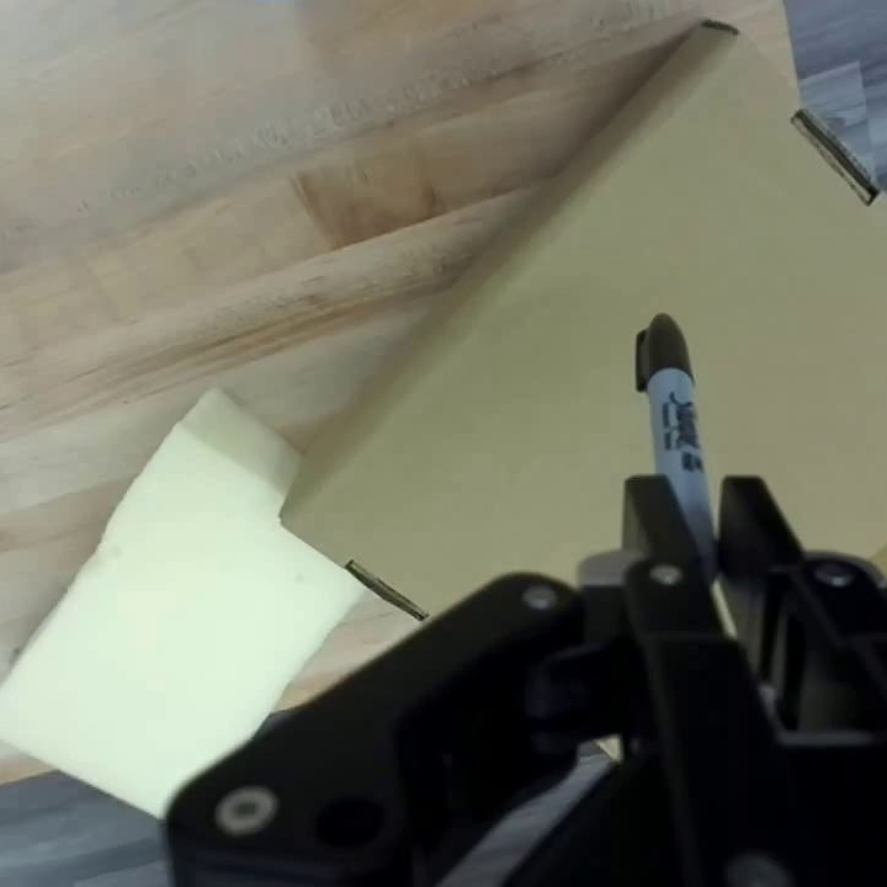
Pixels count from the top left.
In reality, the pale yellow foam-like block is 130 millimeters wide.
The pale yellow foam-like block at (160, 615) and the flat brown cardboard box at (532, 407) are 250 millimeters apart.
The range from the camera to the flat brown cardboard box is 411 millimeters.
